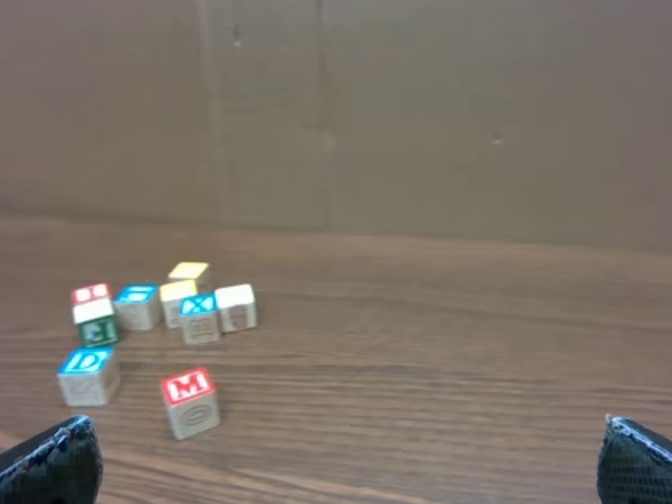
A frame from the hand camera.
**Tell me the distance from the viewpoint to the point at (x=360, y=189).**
approximately 62.3 centimetres

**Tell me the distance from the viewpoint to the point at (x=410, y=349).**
approximately 42.6 centimetres

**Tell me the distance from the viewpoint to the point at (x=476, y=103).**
approximately 55.1 centimetres

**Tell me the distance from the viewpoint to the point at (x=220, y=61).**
approximately 60.3 centimetres

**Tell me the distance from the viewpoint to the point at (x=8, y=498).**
approximately 7.1 centimetres

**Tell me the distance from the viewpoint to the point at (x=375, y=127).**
approximately 58.8 centimetres

